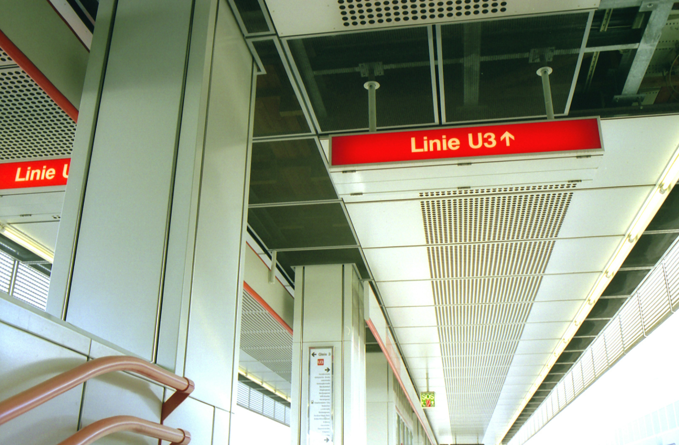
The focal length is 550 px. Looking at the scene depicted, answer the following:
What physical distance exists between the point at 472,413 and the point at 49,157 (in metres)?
17.5

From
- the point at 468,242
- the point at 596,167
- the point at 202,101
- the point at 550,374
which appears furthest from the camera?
the point at 550,374

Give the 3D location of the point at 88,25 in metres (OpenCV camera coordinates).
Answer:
(-1.56, -1.22, 3.43)

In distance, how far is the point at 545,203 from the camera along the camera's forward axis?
5.30 m

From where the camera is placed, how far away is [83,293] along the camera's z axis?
2416mm

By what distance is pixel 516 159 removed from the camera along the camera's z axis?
3.17 m

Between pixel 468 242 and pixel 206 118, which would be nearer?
pixel 206 118

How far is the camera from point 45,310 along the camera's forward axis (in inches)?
97.3

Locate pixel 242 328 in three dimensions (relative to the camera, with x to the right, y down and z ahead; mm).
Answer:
(-1496, 1625, 8477)

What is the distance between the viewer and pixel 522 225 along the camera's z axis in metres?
5.82

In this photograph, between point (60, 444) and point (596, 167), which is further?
point (596, 167)

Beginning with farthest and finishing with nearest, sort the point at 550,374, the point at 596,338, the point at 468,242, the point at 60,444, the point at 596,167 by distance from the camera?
1. the point at 550,374
2. the point at 596,338
3. the point at 468,242
4. the point at 596,167
5. the point at 60,444

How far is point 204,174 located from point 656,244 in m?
5.97

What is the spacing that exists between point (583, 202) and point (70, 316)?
467 cm

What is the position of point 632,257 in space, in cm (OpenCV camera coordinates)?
(374, 45, 702)

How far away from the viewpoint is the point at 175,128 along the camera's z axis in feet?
8.91

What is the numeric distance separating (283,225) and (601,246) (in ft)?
12.2

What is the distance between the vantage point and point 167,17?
3.02 metres

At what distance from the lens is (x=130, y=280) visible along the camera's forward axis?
242 cm

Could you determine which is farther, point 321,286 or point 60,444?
point 321,286

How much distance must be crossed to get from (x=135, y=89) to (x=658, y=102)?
3712mm

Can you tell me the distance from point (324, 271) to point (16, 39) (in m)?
4.52

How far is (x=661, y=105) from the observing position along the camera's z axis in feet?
13.5
